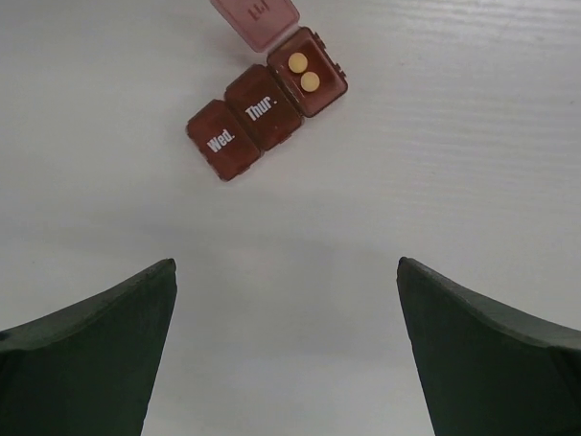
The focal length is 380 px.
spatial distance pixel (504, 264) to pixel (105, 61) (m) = 0.267
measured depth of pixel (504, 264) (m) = 0.217
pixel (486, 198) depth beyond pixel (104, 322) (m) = 0.115
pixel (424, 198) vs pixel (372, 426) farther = pixel (372, 426)
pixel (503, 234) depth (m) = 0.212
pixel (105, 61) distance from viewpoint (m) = 0.226
